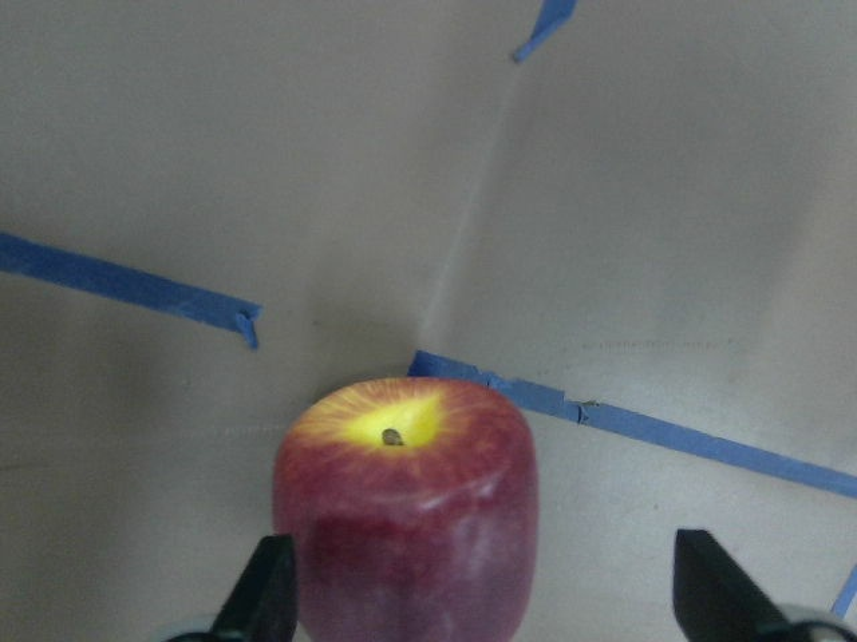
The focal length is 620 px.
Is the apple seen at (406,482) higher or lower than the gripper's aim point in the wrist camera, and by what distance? 1.8 centimetres up
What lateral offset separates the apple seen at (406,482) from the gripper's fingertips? 1.9 centimetres left
